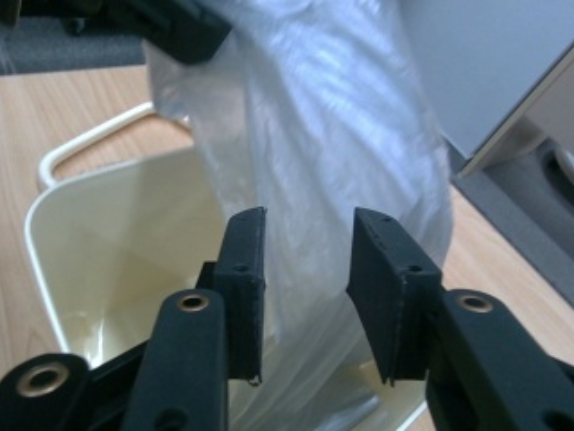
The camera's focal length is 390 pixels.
The depth of the spot at pixel x=404, y=236 is 9.0 cm.
From the lens, the spot at pixel x=537, y=119 is about 132.6 cm away.
The spot at pixel x=36, y=115 appears at a camera distance of 36.6 cm.
